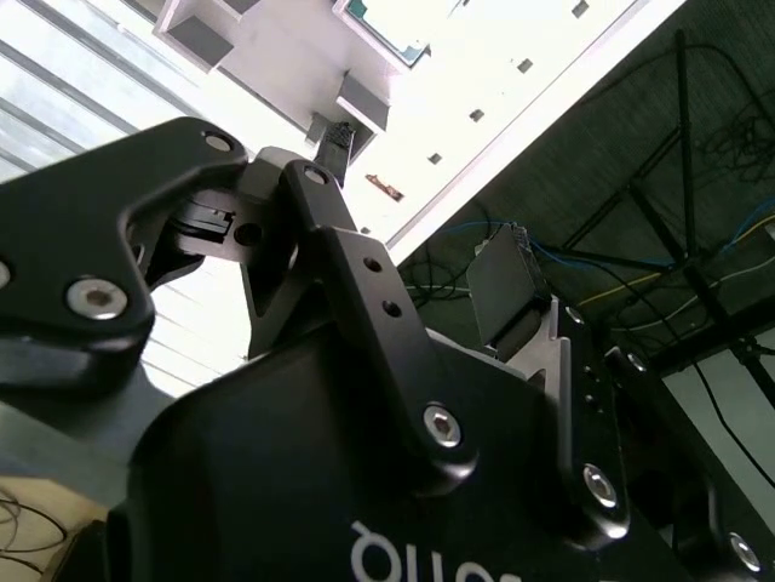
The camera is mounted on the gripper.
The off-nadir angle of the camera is 41 deg.
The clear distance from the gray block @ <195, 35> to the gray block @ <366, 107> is 0.067 metres.
